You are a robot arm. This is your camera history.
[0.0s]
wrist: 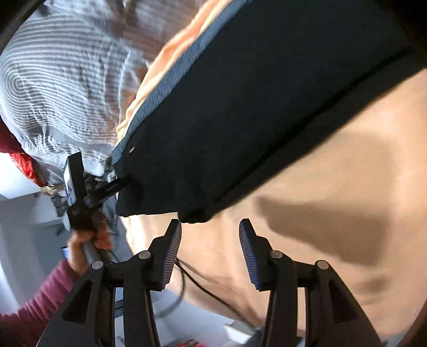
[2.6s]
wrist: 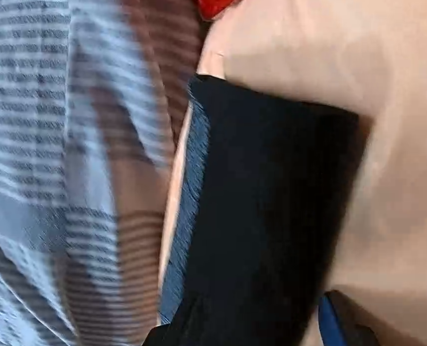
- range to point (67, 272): 30.8 cm
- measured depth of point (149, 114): 25.5 cm
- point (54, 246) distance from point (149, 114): 17.3 cm
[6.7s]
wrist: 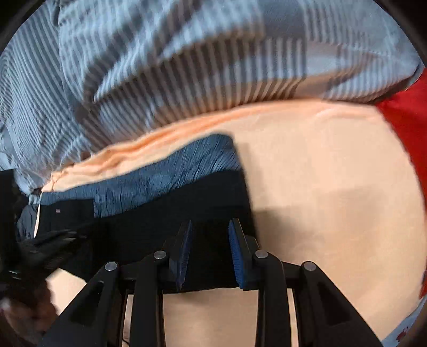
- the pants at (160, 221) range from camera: 17.7 cm
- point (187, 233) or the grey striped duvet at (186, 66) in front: point (187, 233)
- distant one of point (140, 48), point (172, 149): point (172, 149)
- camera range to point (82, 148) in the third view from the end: 38.9 cm
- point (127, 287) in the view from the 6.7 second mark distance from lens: 6.0 cm
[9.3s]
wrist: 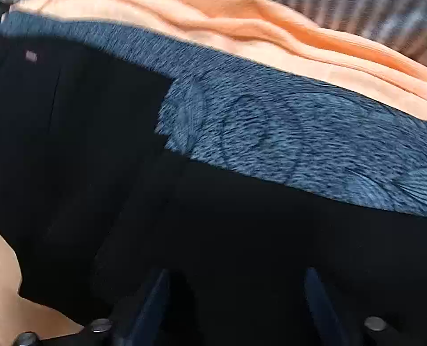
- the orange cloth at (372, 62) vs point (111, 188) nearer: point (111, 188)
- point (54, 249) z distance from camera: 13.9 cm
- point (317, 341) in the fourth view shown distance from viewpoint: 9.7 cm
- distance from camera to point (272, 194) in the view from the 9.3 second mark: 13.5 cm
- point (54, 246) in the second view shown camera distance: 28.9 cm
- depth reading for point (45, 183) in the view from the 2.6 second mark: 26.5 cm
